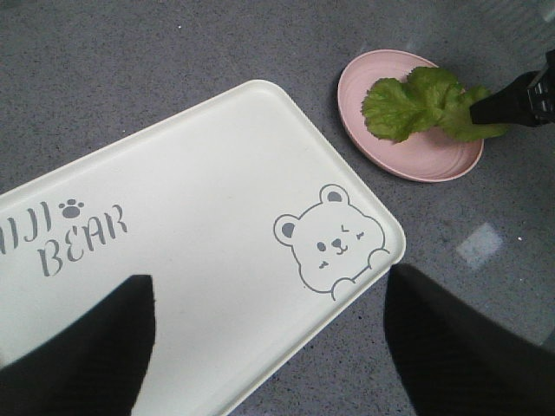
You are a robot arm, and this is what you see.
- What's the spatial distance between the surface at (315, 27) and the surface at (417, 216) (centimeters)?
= 29.7
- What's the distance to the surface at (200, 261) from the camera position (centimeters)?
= 40.8
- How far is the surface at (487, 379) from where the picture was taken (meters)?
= 0.072
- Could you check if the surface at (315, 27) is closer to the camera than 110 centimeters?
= yes
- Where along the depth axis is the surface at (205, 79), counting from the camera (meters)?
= 0.512
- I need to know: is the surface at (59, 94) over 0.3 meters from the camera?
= yes
